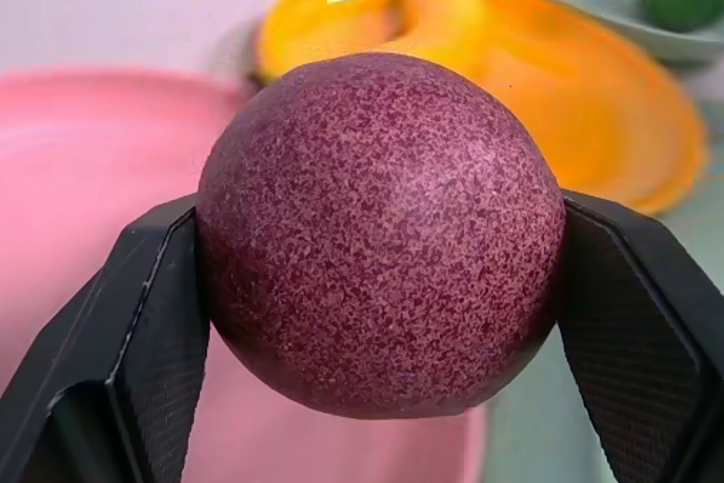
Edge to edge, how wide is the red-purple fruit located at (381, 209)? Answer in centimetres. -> 5.5 centimetres
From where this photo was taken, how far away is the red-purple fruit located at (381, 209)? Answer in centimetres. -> 7.6 centimetres
